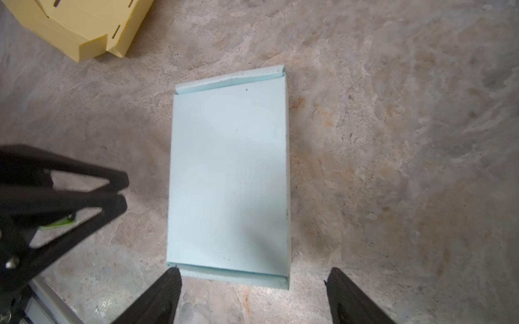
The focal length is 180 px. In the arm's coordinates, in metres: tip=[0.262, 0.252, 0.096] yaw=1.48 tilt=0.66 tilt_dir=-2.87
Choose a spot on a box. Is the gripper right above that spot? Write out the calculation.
Box: pixel (229, 238)
Going straight down, the gripper lands at: (263, 255)
Offset right in the image: about -0.027 m
Offset up in the image: about 0.011 m
Image right, in the arm's axes = (cos(yaw), sin(yaw)) = (cos(1.48), sin(1.48)) = (0.091, 0.996)
Image up, in the arm's axes = (-sin(yaw), cos(yaw)) = (-0.996, 0.091)
Move = offset right * image right + offset up * image up = -0.027 * (0.091, 0.996) + 0.011 * (-0.996, 0.091) = (-0.013, -0.026) m
Goal = tip + move = (0.262, 0.252) + (-0.013, -0.026) = (0.249, 0.226) m
Distance to move = sqrt((-0.013)^2 + (-0.026)^2) = 0.029 m
Lined up (within 0.02 m)? 0.029 >= 0.02, so no
